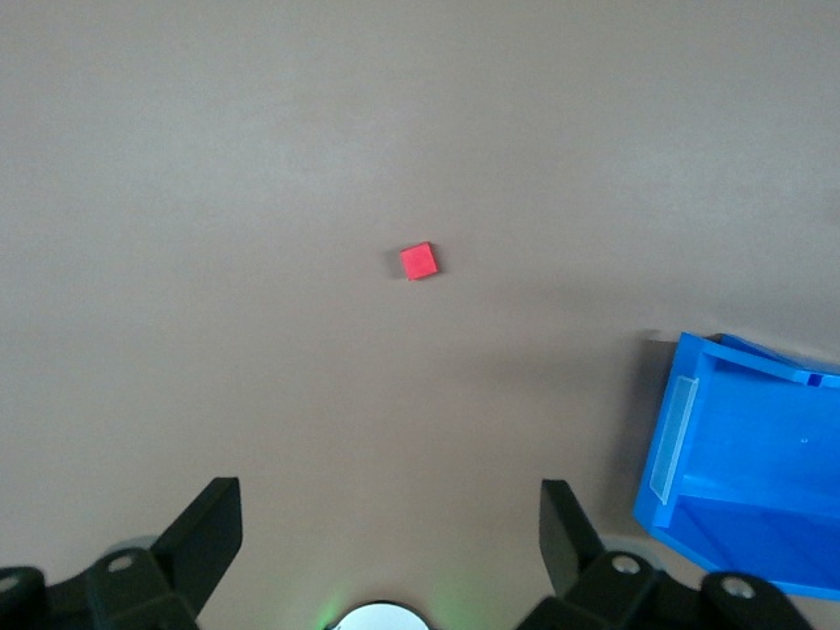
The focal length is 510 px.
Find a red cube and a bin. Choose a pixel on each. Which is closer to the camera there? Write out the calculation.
Red cube: pixel (418, 261), depth ≈ 58.5 cm
Bin: pixel (735, 460), depth ≈ 65.2 cm
Compare the depths: 58.5 < 65.2
Closer to the camera: red cube
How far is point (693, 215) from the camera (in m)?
0.591
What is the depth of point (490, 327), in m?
0.625
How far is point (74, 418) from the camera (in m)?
0.667
